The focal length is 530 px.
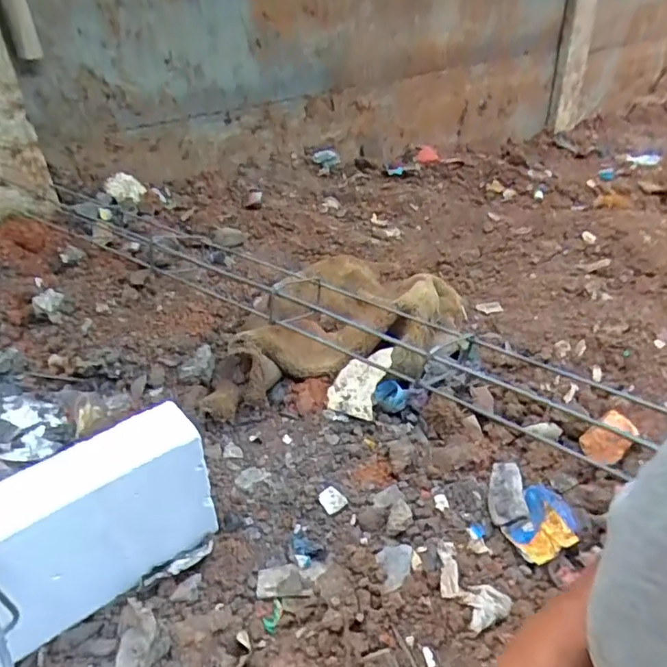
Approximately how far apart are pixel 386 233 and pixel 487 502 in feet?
3.21

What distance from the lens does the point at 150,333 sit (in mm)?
1135

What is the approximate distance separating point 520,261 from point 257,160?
1.02 meters

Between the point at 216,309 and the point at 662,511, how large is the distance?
3.647 feet

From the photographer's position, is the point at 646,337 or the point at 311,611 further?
the point at 646,337

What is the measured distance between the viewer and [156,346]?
3.575 feet

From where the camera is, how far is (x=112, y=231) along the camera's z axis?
131.8 centimetres

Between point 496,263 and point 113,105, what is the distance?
110.1cm

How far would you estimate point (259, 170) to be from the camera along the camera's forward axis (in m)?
1.94

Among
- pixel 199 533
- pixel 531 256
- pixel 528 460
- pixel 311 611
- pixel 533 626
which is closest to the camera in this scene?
pixel 533 626

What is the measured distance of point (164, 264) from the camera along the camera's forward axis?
4.353ft

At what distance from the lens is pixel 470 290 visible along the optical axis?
1.37 metres

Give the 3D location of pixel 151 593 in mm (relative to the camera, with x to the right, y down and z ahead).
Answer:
(-229, 328, 671)

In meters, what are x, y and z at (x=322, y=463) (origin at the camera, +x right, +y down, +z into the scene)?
(-0.018, 0.205, 0.839)

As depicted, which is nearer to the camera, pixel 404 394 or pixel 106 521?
pixel 106 521

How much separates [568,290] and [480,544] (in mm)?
759

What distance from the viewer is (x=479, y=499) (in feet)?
2.52

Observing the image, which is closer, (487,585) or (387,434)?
(487,585)

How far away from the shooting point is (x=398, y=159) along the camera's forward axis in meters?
2.43

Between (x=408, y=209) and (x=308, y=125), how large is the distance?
0.68m

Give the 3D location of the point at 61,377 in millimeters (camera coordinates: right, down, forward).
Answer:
(-541, 88, 1060)

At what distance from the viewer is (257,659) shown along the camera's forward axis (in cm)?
59.1

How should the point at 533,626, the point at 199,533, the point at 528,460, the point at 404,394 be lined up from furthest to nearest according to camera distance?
the point at 404,394, the point at 528,460, the point at 199,533, the point at 533,626
